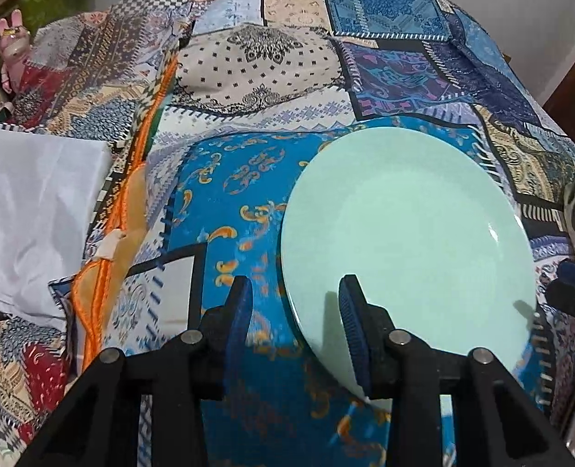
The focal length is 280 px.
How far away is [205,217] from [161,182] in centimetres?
8.5

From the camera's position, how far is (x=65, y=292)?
212 mm

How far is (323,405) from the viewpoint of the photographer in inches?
4.49

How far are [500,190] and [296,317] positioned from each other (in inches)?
7.08

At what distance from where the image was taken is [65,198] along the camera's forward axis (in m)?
0.279

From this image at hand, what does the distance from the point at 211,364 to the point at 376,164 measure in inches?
5.71

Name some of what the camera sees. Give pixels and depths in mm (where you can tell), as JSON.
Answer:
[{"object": "pink toy", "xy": [13, 49]}, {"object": "folded white cloth", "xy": [15, 209]}, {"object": "mint green plate", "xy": [407, 237], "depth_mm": 157}]

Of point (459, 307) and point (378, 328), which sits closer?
point (378, 328)

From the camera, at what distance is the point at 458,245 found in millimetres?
160

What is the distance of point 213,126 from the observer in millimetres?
304

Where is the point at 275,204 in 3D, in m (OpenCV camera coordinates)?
(-0.007, -0.016, 0.154)

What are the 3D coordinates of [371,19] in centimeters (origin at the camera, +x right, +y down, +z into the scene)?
(16.4, -42.2, 42.5)

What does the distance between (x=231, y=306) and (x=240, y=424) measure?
6.0cm

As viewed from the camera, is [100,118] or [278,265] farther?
[100,118]

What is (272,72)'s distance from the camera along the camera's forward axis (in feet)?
1.084

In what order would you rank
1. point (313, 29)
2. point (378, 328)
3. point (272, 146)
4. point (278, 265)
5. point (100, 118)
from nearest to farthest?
point (378, 328) → point (278, 265) → point (272, 146) → point (100, 118) → point (313, 29)

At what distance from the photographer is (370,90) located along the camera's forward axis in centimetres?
26.9

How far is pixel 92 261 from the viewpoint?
0.744 ft
